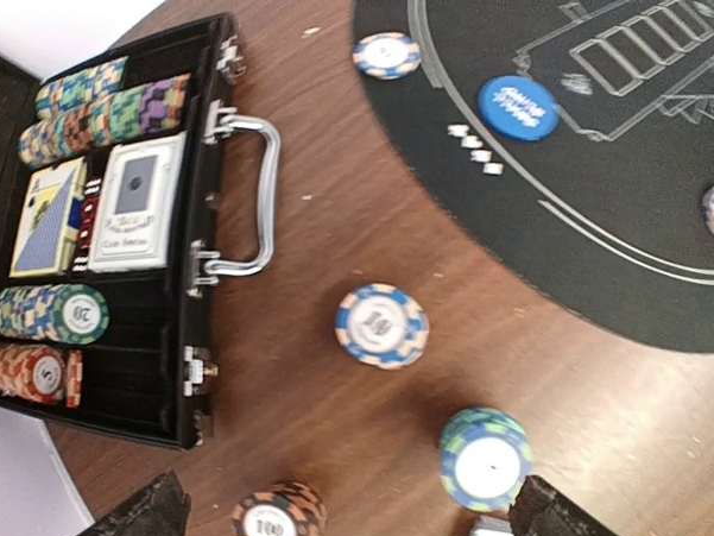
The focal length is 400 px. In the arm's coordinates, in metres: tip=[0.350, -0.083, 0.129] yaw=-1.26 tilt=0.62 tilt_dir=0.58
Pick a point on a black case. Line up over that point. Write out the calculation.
Black case: pixel (147, 371)
Spot straight below the gripper: (389, 432)
Gap right in the image ≈ -0.150 m
Gap up in the image ≈ 0.029 m
Image right, in the arm's axes = (cos(yaw), sin(yaw)) = (cos(-1.26), sin(-1.26)) = (0.306, -0.952)
Image up, in the arm's axes = (-sin(yaw), cos(yaw)) = (0.952, 0.306)
Move = gap right * image right + gap up * image up = -0.150 * (0.306, -0.952) + 0.029 * (0.952, 0.306) = (-0.018, 0.152) m
New position = tip + move = (0.350, -0.083) + (-0.018, 0.152) = (0.332, 0.069) m
Distance to move = sqrt((-0.018)^2 + 0.152^2) = 0.153 m
Lined up before moving (within 0.02 m)? 0.153 >= 0.02, so no
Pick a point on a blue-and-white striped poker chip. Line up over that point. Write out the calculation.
Blue-and-white striped poker chip: pixel (383, 326)
Spot straight below the gripper: (389, 432)
Gap right in the image ≈ -0.002 m
Gap up in the image ≈ 0.056 m
Image right, in the arm's axes = (cos(yaw), sin(yaw)) = (cos(-1.26), sin(-1.26)) = (0.306, -0.952)
Image up, in the arm's axes = (-sin(yaw), cos(yaw)) = (0.952, 0.306)
Move = gap right * image right + gap up * image up = -0.002 * (0.306, -0.952) + 0.056 * (0.952, 0.306) = (0.053, 0.019) m
New position = tip + move = (0.350, -0.083) + (0.053, 0.019) = (0.403, -0.064) m
Distance to move = sqrt(0.053^2 + 0.019^2) = 0.056 m
Lined up before moving (within 0.02 m)? 0.056 >= 0.02, so no
